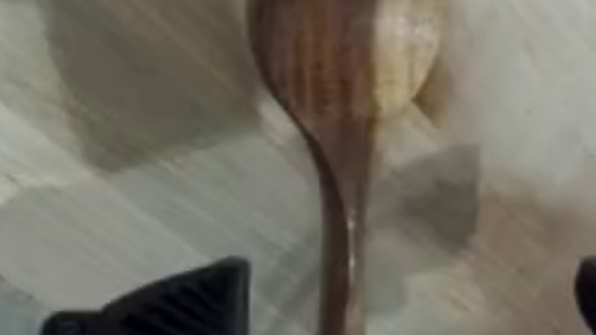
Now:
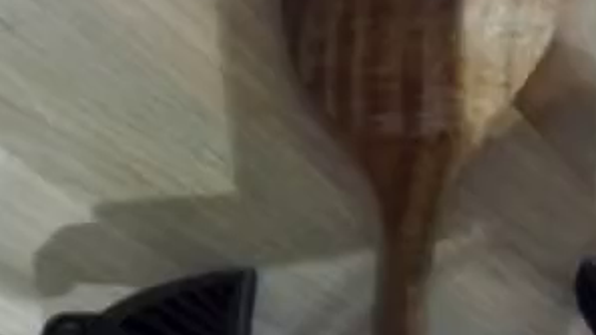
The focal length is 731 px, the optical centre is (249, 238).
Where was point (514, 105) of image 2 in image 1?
[414, 100]
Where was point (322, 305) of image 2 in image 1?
[282, 264]
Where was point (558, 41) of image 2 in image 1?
[440, 54]
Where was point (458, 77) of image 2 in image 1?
[376, 79]
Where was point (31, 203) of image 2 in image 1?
[62, 180]
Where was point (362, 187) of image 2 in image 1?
[310, 166]
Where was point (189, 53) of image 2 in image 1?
[185, 62]
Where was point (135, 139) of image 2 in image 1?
[144, 128]
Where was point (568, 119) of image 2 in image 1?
[451, 114]
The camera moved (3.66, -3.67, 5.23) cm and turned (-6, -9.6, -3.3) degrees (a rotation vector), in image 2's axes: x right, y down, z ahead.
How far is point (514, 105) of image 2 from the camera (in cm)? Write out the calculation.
Match in image 1: (414, 100)
Lens distortion: small
With the camera's turn undone = (414, 100) rotated by (6, 9.6, 3.3) degrees = (566, 23)
Disparity in y = 23 − 105 = -82 px
Pixels from centre = 23 − 238 = -215 px
Depth = (focal length × move down − pixels from centre × move ahead) / disparity = (731 × (-3.67) − (-215) × 5.23) / (-82) = (-2682.77 − (-1124.45)) / (-82) = -1558.32 / (-82) = 19.0 cm
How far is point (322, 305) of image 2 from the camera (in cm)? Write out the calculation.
Match in image 1: (282, 264)
Lens distortion: small
With the camera's turn undone = (282, 264) rotated by (6, 9.6, 3.3) degrees = (408, 192)
Disparity in y = 192 − 305 = -113 px
Pixels from centre = 192 − 238 = -46 px
Depth = (focal length × move down − pixels from centre × move ahead) / disparity = (731 × (-3.67) − (-46) × 5.23) / (-113) = (-2682.77 − (-240.58)) / (-113) = -2442.19 / (-113) = 21.6 cm
